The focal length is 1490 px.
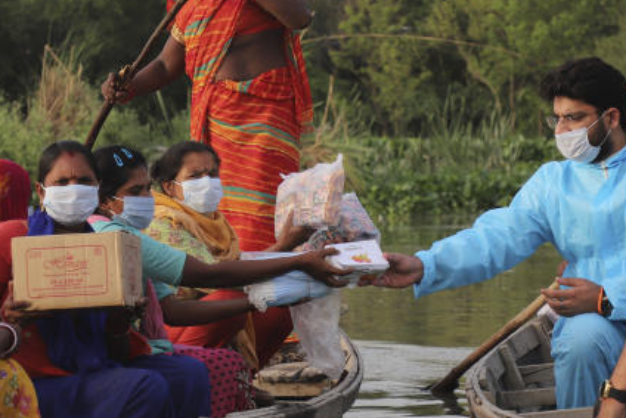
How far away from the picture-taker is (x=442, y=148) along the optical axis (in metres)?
22.1

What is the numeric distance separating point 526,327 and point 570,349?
60.5 inches

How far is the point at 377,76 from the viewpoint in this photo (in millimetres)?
37969

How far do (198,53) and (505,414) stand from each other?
2.87m

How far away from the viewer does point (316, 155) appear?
17923 mm

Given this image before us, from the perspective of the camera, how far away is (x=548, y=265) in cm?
1327

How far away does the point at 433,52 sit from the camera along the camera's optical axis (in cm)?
3949

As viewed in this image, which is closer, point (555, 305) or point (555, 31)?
point (555, 305)

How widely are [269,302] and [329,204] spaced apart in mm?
422

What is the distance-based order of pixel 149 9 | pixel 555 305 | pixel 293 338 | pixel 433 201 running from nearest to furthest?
pixel 555 305 → pixel 293 338 → pixel 433 201 → pixel 149 9

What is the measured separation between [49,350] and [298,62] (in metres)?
2.68

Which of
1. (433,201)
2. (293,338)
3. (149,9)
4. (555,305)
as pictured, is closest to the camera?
(555,305)

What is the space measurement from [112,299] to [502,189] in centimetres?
1588

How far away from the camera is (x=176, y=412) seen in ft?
16.6

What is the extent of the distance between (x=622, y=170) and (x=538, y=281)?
689 centimetres

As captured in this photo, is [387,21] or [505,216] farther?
[387,21]

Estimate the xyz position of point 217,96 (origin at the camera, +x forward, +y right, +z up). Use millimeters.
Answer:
(6948, -439, 517)

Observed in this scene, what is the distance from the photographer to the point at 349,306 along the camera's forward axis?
10.9 metres

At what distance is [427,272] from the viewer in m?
5.30

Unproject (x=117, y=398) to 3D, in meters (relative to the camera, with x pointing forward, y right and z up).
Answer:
(4.79, -0.63, -0.61)

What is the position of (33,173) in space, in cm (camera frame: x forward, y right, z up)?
(1974, -367, 46)

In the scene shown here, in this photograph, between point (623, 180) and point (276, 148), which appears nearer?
point (623, 180)

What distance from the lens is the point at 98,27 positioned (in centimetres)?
3469
